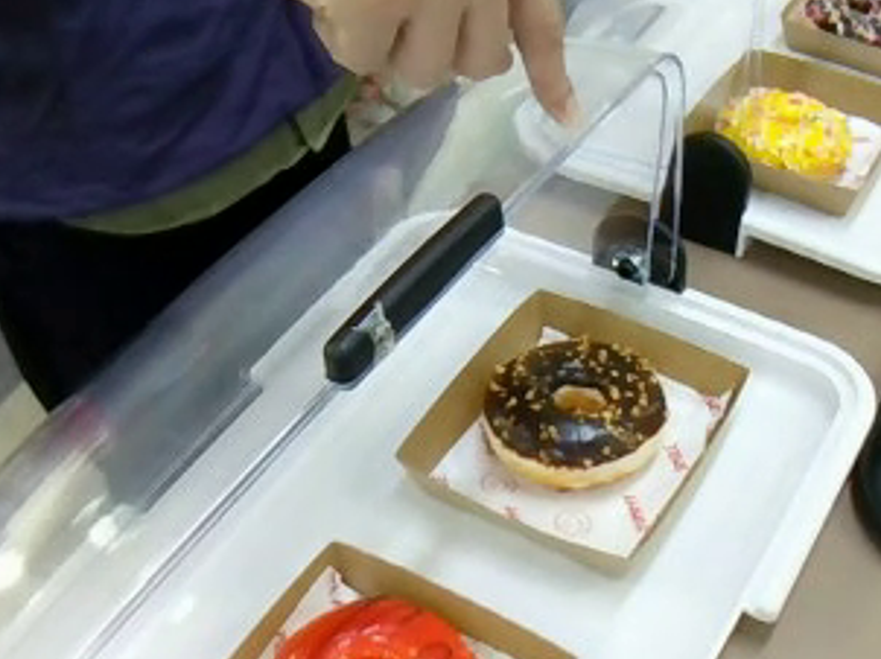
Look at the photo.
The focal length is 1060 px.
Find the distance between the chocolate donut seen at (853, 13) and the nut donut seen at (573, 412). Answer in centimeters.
50.8 cm
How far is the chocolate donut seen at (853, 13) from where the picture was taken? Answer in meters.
0.790 m
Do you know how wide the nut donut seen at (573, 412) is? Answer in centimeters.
9.2 cm
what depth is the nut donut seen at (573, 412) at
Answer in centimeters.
53.1 cm
